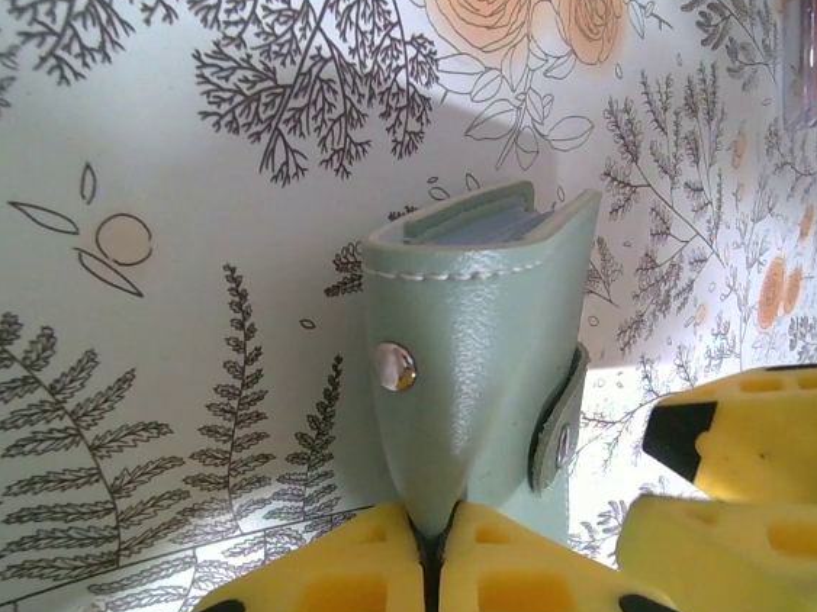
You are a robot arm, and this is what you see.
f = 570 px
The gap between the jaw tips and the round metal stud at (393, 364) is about 0.034 meters.
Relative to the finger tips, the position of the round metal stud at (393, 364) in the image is higher.
